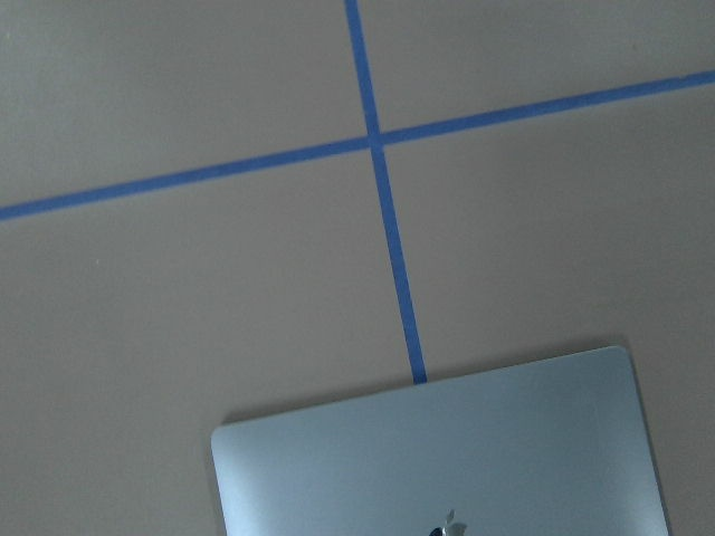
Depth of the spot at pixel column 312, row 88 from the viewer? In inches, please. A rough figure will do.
Close to 16 inches.
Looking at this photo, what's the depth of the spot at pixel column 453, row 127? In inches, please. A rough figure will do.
I'd say 16 inches.
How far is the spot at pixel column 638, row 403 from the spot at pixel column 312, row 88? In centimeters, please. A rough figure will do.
approx 34 centimeters
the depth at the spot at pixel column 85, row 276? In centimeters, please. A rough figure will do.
Close to 40 centimeters.
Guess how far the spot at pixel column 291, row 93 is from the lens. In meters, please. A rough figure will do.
It's roughly 0.40 meters from the lens.
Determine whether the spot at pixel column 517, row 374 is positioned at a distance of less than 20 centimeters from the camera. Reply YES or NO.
NO
